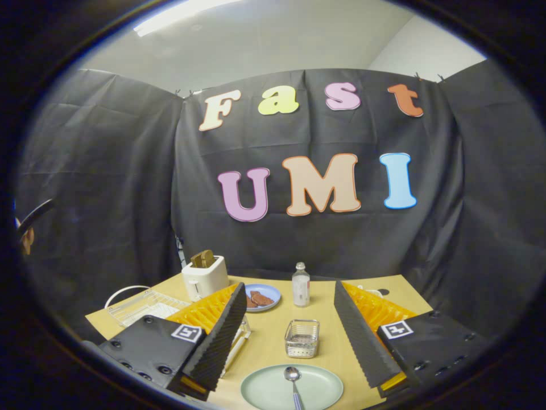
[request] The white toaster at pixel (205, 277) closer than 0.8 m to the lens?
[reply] Yes.
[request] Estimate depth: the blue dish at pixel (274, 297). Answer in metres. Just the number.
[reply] 0.599
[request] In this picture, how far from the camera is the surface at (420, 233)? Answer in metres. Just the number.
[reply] 0.626
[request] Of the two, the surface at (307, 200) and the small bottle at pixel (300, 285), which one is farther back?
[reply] surface at (307, 200)
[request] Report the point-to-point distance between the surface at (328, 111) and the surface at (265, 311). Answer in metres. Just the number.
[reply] 1.038
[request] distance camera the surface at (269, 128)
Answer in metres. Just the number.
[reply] 0.903
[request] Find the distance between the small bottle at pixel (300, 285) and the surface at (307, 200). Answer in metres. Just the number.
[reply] 0.443
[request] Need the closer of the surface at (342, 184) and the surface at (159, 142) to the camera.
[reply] surface at (342, 184)
